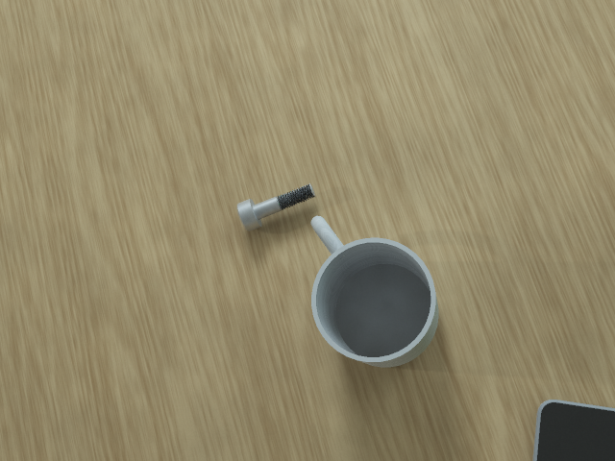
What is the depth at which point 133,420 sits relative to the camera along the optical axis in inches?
20.83

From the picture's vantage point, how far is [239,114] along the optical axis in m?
0.569

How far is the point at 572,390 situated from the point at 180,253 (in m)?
0.304

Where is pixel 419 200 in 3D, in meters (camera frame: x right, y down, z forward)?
(0.084, -0.023, 0.523)

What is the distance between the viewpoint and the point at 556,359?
0.478 m

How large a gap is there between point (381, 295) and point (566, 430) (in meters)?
0.154

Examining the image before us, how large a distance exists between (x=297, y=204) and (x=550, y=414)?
232 millimetres

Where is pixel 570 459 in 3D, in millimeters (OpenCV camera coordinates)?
(173, 151, 454)

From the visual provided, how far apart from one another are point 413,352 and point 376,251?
7.1 centimetres

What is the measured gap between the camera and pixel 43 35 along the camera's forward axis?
624 mm

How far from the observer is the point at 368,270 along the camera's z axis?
1.688 ft

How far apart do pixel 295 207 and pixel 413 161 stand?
0.097 meters

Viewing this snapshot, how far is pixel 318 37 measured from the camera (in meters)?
0.570

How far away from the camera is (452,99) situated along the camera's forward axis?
0.536 m

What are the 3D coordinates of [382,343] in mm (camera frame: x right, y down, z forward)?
(54, 81, 500)

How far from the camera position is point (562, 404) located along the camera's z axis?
1.519 feet

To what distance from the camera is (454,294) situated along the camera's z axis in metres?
0.502
